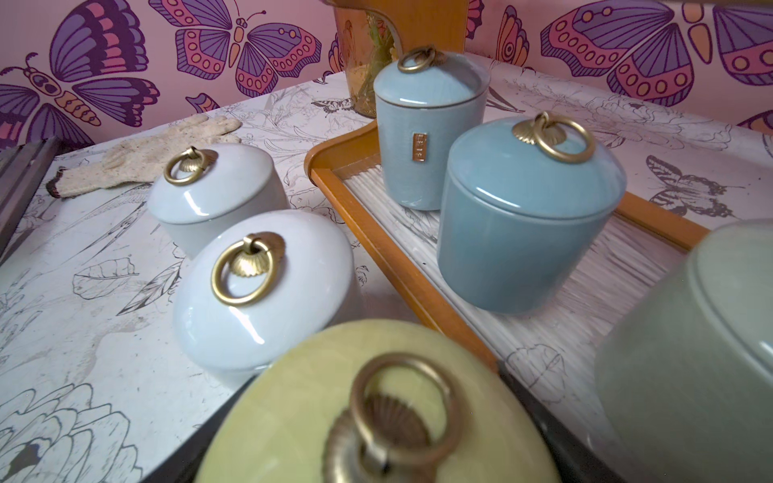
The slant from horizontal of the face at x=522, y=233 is 85°.
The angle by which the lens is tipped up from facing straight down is 43°.
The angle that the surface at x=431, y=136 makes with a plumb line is 2°.
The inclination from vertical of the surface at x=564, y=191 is 54°.
